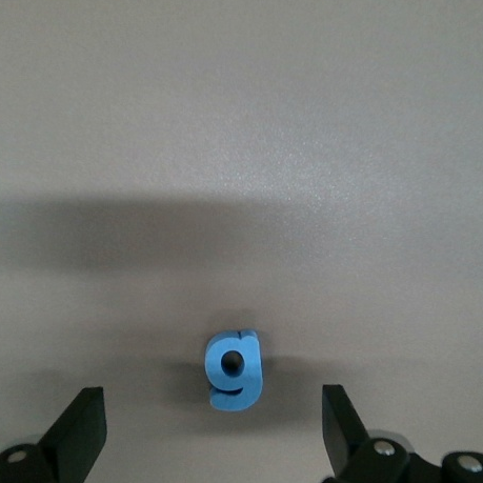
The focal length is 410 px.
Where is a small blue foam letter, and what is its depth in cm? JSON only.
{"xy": [232, 354], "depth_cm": 17.7}
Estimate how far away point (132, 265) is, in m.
0.171
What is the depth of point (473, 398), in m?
0.185
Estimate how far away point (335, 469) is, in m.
0.132
